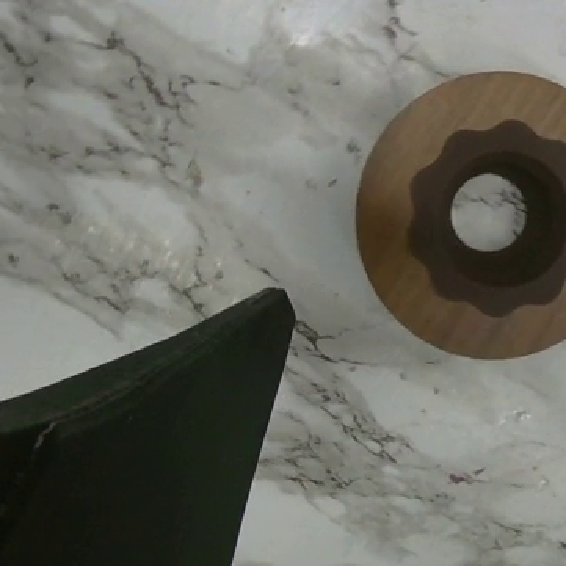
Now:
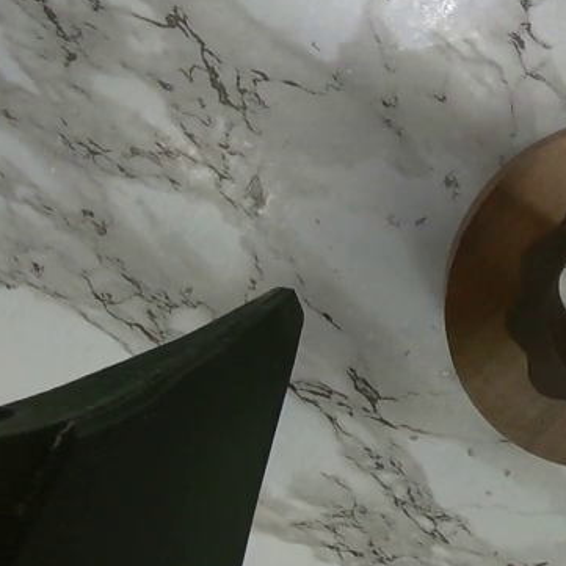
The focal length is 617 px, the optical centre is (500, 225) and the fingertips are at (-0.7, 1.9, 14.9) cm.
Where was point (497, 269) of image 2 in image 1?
[392, 203]
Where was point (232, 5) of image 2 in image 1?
[160, 26]
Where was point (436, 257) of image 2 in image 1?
[348, 210]
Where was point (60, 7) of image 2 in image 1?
[18, 41]
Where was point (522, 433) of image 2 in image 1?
[435, 334]
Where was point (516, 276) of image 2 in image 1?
[408, 205]
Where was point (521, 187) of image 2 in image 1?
[401, 136]
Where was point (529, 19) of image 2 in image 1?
[396, 14]
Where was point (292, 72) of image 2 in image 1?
[214, 74]
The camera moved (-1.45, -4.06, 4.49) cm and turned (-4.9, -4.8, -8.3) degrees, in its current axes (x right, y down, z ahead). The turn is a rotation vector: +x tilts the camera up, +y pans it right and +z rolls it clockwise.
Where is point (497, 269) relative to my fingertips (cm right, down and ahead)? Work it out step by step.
Match in image 1: (392, 203)
Lens distortion: small
With the camera's turn undone = (392, 203) rotated by (4.9, 4.8, 8.3) degrees = (452, 139)
Parallax in y = 139 - 269 = -130 px
Pixels from centre = 139 - 225 = -86 px
Depth = (focal length * move down - pixels from centre * move ahead) / parallax = (617 * (-4.06) - (-86) * 4.49) / (-130) = (-2505.02 - (-386.14)) / (-130) = -2118.88 / (-130) = 16.3 cm
Right of the camera = (x - centre x) * depth / focal length = (497 - 500) * 16.3 / 617 = -0.1 cm
Down from the camera = (y - centre y) * depth / focal length = (269 - 225) * 16.3 / 617 = 1.2 cm
From the fingertips = (right, down, depth) - fingertips = (-0.1, 1.2, 16.3) - (-0.7, 1.9, 14.9) = (0.6, -0.7, 1.4) cm
Would the fingertips close on that exact spot? maybe
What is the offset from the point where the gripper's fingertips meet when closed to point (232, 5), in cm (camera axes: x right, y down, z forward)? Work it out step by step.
Match in image 1: (160, 26)
Lens distortion: small
With the camera's turn undone = (160, 26) rotated by (4.9, 4.8, 8.3) degrees = (249, -68)
Parallax in y = -68 - 5 = -73 px
Pixels from centre = -68 - 225 = -293 px
Depth = (focal length * move down - pixels from centre * move ahead) / parallax = (617 * (-4.06) - (-293) * 4.49) / (-73) = (-2505.02 - (-1315.57)) / (-73) = -1189.45 / (-73) = 16.3 cm
Right of the camera = (x - centre x) * depth / focal length = (232 - 500) * 16.3 / 617 = -7.1 cm
Down from the camera = (y - centre y) * depth / focal length = (5 - 225) * 16.3 / 617 = -5.8 cm
From the fingertips = (right, down, depth) - fingertips = (-7.1, -5.8, 16.3) - (-0.7, 1.9, 14.9) = (-6.4, -7.7, 1.4) cm
Would the fingertips close on that exact spot? no
